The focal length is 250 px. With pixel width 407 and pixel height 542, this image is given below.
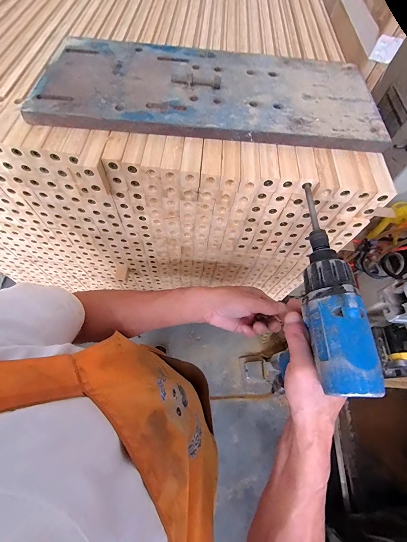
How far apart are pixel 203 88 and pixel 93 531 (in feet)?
1.530

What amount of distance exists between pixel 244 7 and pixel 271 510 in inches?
34.67

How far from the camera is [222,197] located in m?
0.334

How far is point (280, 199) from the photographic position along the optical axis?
341mm

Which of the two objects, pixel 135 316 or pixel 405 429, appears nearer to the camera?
pixel 135 316

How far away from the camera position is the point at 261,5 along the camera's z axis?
558 mm

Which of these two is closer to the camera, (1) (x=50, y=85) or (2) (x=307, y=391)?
(2) (x=307, y=391)

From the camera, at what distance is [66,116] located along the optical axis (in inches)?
12.46

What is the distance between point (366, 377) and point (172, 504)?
0.678ft

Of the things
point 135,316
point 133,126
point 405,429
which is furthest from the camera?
point 405,429

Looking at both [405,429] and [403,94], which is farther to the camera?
[405,429]

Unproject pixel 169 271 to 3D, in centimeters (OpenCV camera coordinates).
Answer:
(-7.8, 0.0, 57.4)

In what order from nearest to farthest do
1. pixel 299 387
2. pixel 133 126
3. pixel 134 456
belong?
1. pixel 134 456
2. pixel 299 387
3. pixel 133 126

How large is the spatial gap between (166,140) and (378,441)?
1.889m

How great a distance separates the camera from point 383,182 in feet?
1.040

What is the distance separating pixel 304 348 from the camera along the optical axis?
25.3cm

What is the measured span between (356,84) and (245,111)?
204 mm

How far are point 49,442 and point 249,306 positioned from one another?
0.278m

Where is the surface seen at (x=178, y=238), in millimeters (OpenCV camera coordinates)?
(-43, -56, 438)

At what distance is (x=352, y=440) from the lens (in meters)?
1.040

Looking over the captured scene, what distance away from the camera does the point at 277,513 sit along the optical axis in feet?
0.903

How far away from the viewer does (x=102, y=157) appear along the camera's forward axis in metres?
0.305

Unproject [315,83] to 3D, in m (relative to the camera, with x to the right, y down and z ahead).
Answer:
(0.172, -0.288, 0.386)
